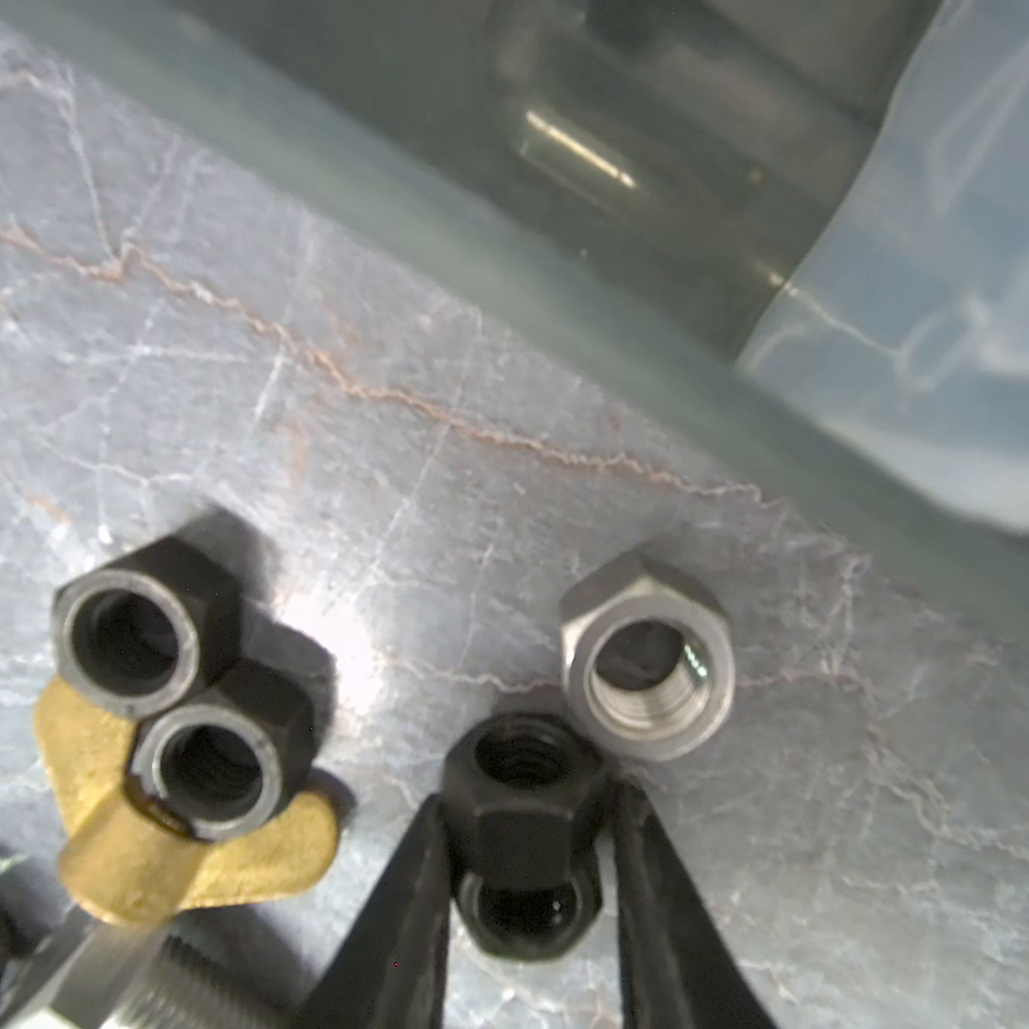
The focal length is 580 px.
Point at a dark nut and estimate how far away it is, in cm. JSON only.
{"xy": [523, 777], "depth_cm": 9.0}
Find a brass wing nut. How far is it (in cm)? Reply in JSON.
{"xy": [135, 869], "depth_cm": 8.1}
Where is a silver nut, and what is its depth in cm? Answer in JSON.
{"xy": [649, 673], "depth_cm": 9.2}
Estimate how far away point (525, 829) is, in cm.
8.3
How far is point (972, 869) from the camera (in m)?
0.10
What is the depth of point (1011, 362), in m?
0.08
